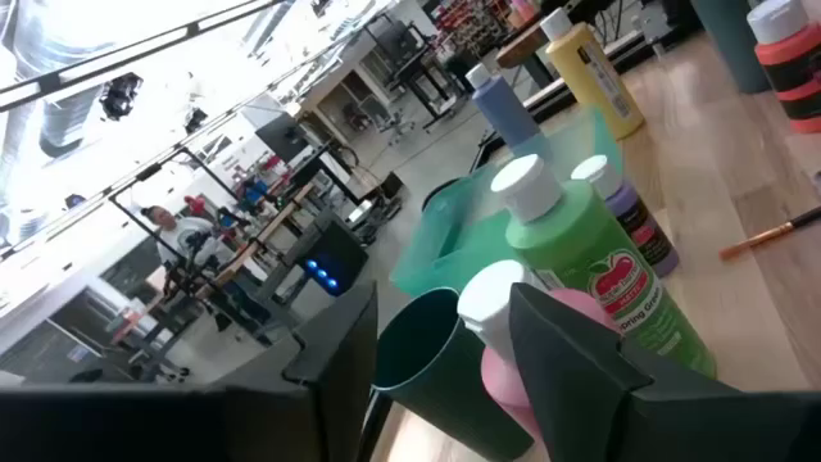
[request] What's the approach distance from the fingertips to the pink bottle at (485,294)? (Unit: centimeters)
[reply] The pink bottle at (485,294) is 2.2 centimeters ahead.
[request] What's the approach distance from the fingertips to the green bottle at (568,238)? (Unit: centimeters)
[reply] The green bottle at (568,238) is 7.7 centimeters ahead.
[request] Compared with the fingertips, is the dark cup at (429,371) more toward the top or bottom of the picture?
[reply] The dark cup at (429,371) is nearer the bottom of the picture than the fingertips.
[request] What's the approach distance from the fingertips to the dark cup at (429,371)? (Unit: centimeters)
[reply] The dark cup at (429,371) is 9.4 centimeters ahead.
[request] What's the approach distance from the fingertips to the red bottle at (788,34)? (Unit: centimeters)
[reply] The red bottle at (788,34) is 21.1 centimeters ahead.
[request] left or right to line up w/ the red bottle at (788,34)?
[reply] It's right for the red bottle at (788,34).
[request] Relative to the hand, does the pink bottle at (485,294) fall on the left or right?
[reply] The pink bottle at (485,294)? right.
